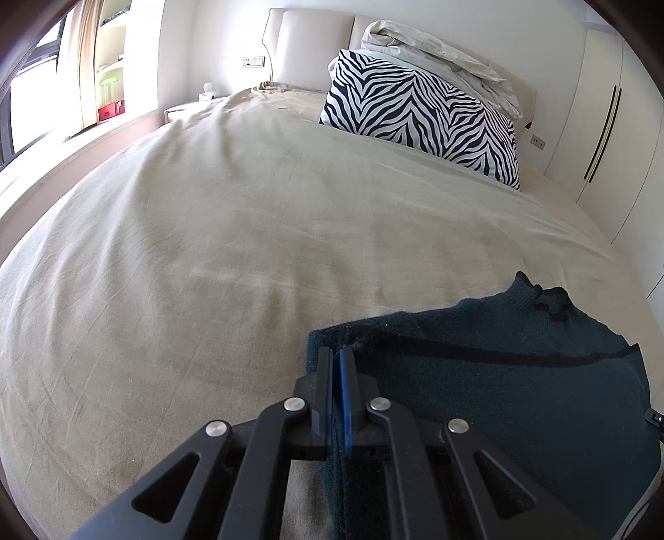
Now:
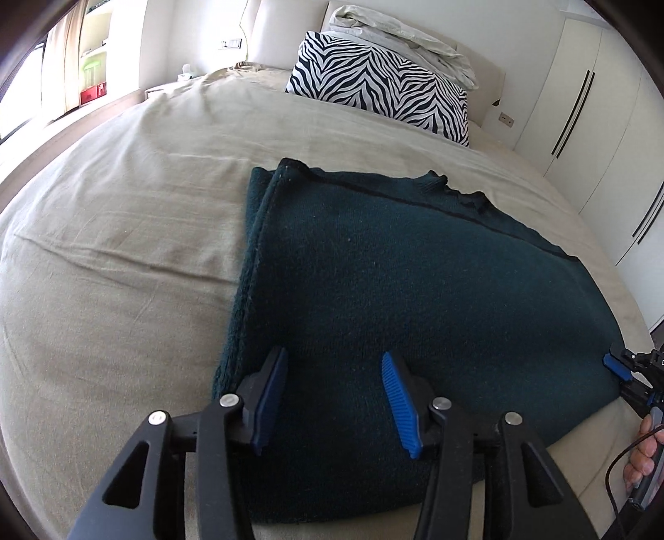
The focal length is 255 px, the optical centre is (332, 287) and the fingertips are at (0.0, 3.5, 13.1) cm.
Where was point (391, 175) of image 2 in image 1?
[481, 290]
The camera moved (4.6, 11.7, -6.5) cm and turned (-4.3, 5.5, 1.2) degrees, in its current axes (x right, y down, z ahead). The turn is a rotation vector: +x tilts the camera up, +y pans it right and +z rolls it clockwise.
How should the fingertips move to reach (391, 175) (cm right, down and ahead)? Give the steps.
In image 1: (481, 290)
Lens distortion: too large to triangulate
Depth by eye: about 28.6 cm
Right of the camera: about 7.3 cm
Down from the camera: about -13.7 cm
Offset = (right, down, depth) - fingertips = (7.3, -13.7, 28.6) - (0.0, 3.5, 13.1) = (7.3, -17.2, 15.5) cm
Between the fingers? no
